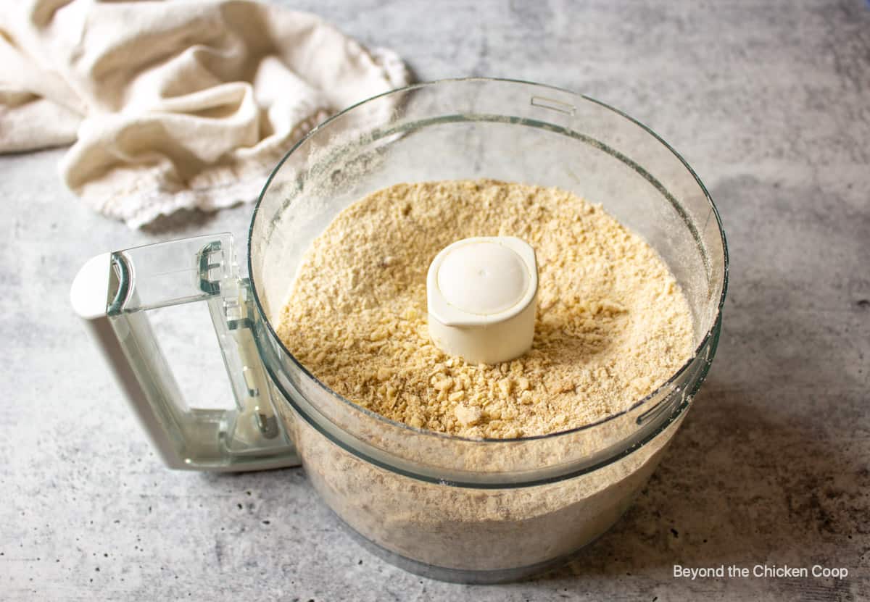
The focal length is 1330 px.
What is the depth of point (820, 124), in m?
0.792
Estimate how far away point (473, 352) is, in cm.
57.8
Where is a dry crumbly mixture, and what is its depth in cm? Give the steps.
Location: (573, 323)
Edges: (291, 295), (692, 329)
Apparent size = √((692 − 291)² + (329 − 295)²) = 402 px
Physical size ≈ 18.2 cm
Distance from the camera = focal length × physical size / apparent size = 1330 × 18.2 / 402 = 60.2 cm
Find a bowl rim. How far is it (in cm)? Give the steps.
Location: (491, 440)
Edges: (251, 230), (721, 311)
Apparent size = √((721 − 251)² + (311 − 230)²) = 477 px
Physical size ≈ 19.3 cm
Distance from the camera = focal length × physical size / apparent size = 1330 × 19.3 / 477 = 53.8 cm
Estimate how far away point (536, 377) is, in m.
0.578
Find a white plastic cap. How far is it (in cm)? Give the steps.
Location: (483, 298)
Edges: (474, 363), (491, 237)
Apparent size = √((491 − 474)² + (363 − 237)²) = 127 px
Physical size ≈ 5.5 cm
Distance from the camera = focal length × physical size / apparent size = 1330 × 5.5 / 127 = 57.6 cm
